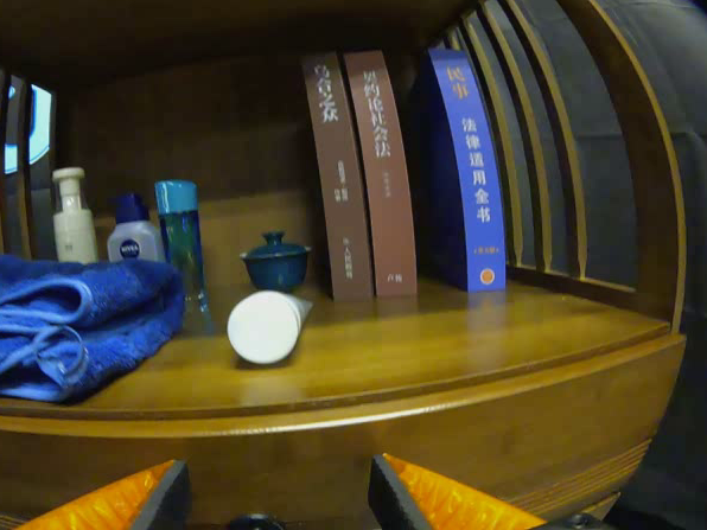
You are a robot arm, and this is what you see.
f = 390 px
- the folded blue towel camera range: 15.0cm
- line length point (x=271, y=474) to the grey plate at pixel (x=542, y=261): not in the image
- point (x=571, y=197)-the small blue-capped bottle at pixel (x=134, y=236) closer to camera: point (x=571, y=197)
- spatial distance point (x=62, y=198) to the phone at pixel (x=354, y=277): not in frame
